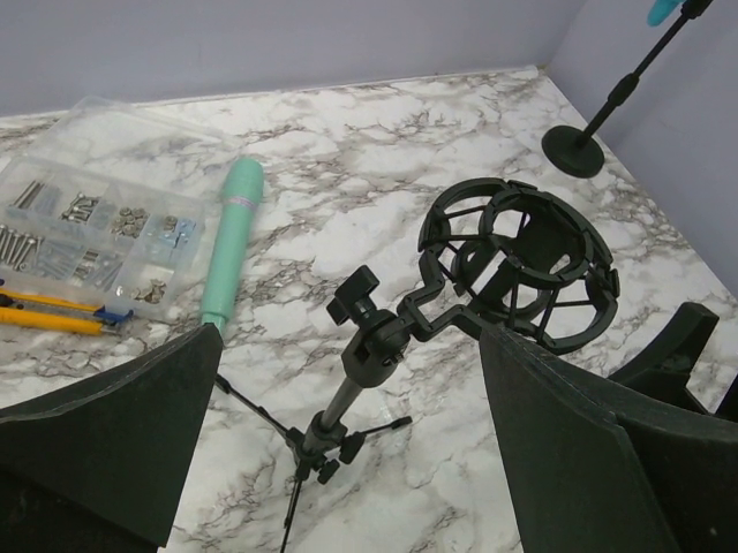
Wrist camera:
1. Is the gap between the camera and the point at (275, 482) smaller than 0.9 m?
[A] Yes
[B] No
A
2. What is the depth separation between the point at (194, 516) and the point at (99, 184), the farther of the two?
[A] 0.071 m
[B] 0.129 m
B
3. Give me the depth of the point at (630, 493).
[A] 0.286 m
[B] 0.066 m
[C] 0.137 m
B
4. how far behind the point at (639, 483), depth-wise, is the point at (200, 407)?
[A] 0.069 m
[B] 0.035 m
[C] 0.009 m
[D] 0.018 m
A
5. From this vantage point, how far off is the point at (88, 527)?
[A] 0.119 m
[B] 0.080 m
B
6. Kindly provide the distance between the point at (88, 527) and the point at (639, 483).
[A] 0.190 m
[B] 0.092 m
B
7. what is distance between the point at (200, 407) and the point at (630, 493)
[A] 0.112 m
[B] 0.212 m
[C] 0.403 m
A
